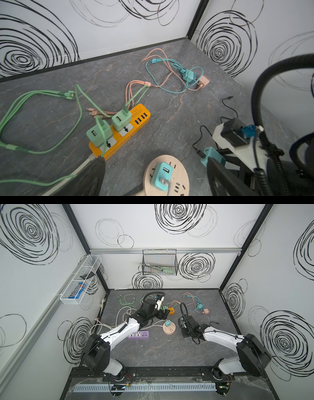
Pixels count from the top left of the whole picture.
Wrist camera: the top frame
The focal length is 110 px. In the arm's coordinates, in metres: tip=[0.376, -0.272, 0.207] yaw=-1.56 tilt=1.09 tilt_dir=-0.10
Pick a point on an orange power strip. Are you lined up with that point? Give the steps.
Orange power strip: at (135, 111)
Going straight down, the gripper lands at: (136, 175)
Gap right in the picture: about -0.017 m
Gap up in the picture: about 0.138 m
Picture right, in the arm's axes = (cos(yaw), sin(yaw)) = (cos(-1.56), sin(-1.56)) = (0.011, -1.000)
Picture up, in the arm's axes = (-sin(yaw), cos(yaw)) = (1.000, 0.011)
Move = gap right * picture right + gap up * picture up = -0.017 * (0.011, -1.000) + 0.138 * (1.000, 0.011) = (0.138, 0.019) m
Goal = tip + move = (0.376, -0.272) + (0.138, 0.019) = (0.514, -0.253) m
Distance to move = sqrt(0.138^2 + 0.019^2) = 0.139 m
Lined up (within 0.02 m)? 0.139 >= 0.02, so no
